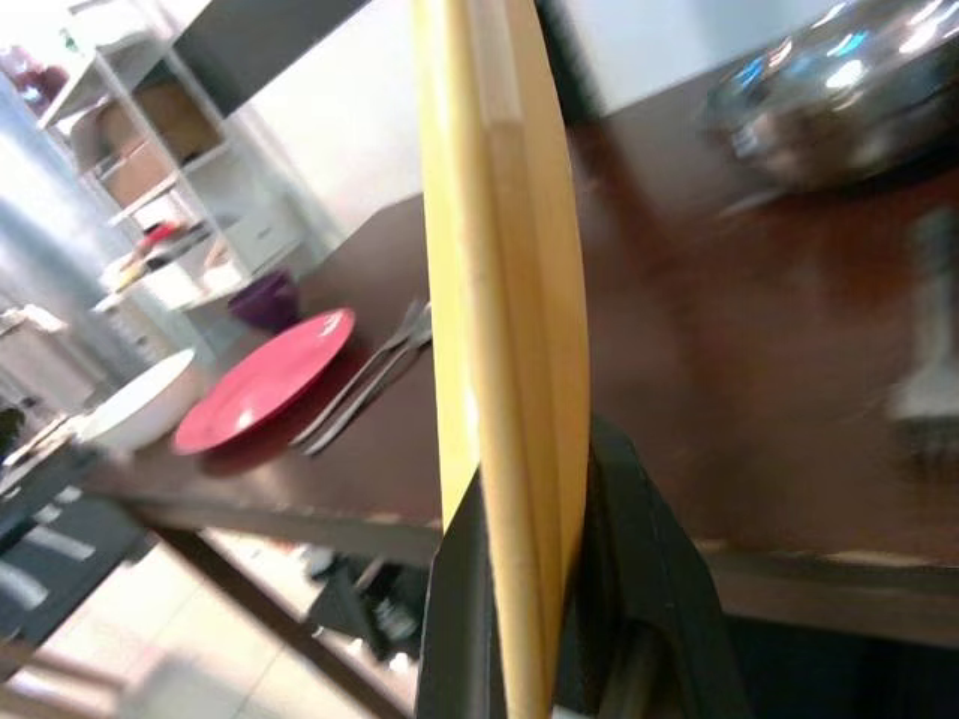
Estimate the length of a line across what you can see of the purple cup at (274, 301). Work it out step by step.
Real span ≈ 7.6 cm
Edge pixels: (243, 321), (296, 289)
Span in the image = √((296 − 243)² + (321 − 289)²) = 62 px
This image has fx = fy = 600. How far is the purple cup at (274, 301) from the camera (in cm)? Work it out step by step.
Depth = focal length × real span ÷ span in the image = 600 × 7.6 ÷ 62 = 73.5 cm
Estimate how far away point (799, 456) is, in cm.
21.6
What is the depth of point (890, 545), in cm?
17.5
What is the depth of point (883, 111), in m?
0.287
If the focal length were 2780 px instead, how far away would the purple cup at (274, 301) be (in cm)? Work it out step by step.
Depth = focal length × real span ÷ span in the image = 2780 × 7.6 ÷ 62 = 340.8 cm
